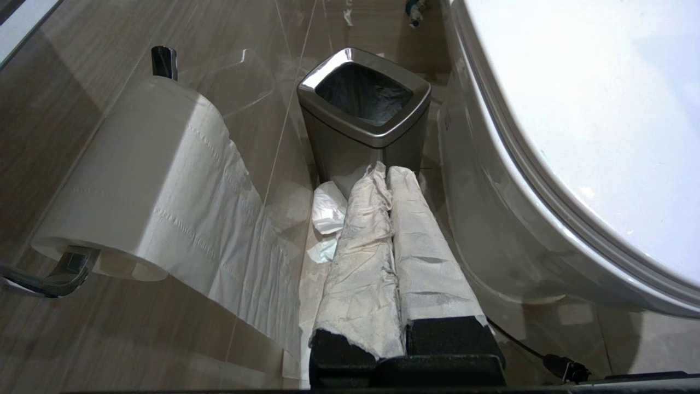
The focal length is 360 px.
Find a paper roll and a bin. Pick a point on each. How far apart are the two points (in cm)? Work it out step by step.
Paper roll: pixel (159, 201), depth ≈ 18.3 cm
Bin: pixel (363, 96), depth ≈ 75.0 cm
Gap across the image ≈ 25.4 cm
Depth gap = 75.0 − 18.3 = 56.7 cm
Straight-line distance = √(gap across the image² + depth gap²) = √(25.4² + 56.7²) = 62.1 cm
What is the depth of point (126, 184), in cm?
17.8
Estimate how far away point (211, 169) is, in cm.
22.6
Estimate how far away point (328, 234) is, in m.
0.84
